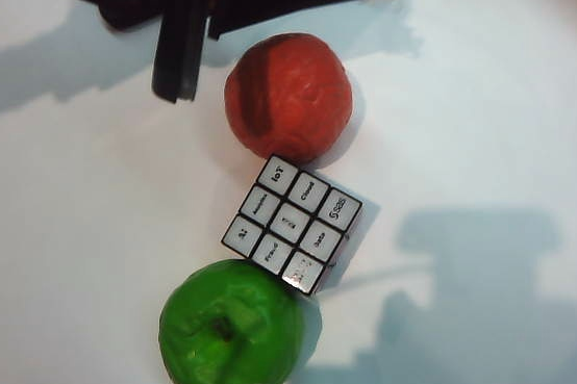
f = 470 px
Relative to the photo, should the cube @ x=293, y=224 be pushed down or up so it arrives at the apple @ x=231, y=332?
Down

Based on the image, is the cube @ x=293, y=224 less than 1.4 inches across?
No

